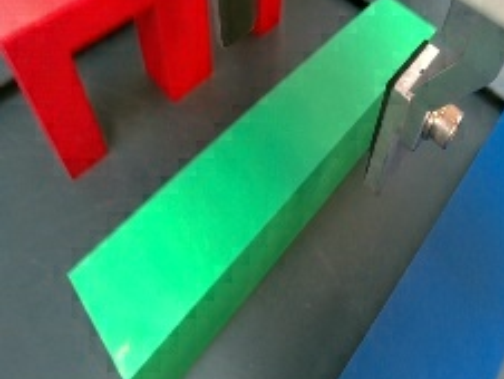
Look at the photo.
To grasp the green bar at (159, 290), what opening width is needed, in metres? Approx. 0.05 metres
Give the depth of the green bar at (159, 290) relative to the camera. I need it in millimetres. Approx. 118 millimetres
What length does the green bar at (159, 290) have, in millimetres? Approx. 194 millimetres
